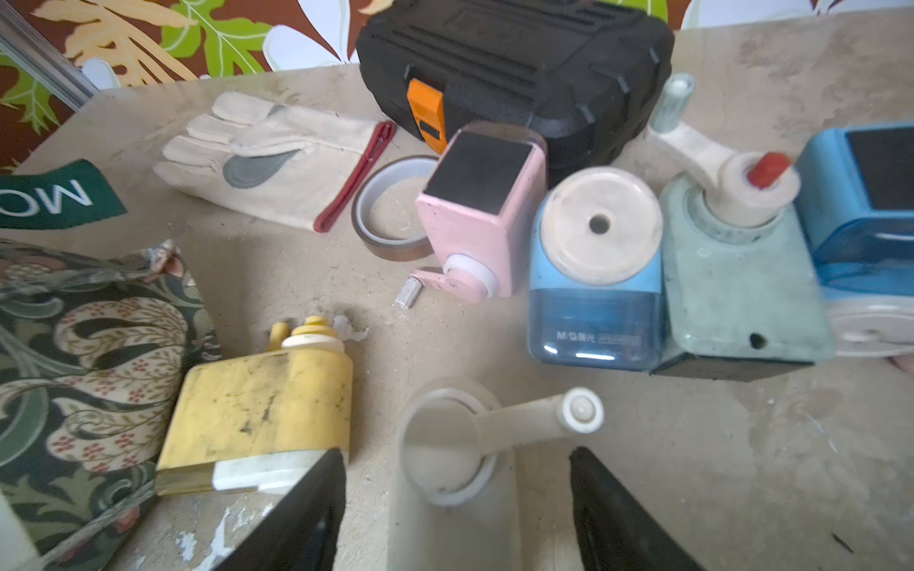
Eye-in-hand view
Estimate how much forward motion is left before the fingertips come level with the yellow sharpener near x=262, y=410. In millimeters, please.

52

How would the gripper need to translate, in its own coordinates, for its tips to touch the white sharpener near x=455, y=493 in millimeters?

left by 1, then down by 17, then forward by 3

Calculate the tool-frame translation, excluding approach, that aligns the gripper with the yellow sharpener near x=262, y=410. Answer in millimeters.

left by 96, then down by 35

